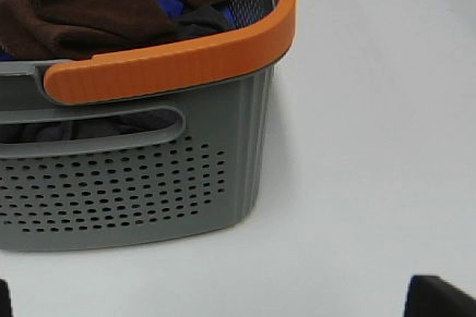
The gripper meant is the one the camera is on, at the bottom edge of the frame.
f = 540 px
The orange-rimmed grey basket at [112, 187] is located 24.9 cm from the end effector's fingertips.
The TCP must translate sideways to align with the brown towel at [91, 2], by 8.5 cm left.
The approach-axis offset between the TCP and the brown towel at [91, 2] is 33.8 cm.
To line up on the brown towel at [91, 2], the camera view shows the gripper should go up.
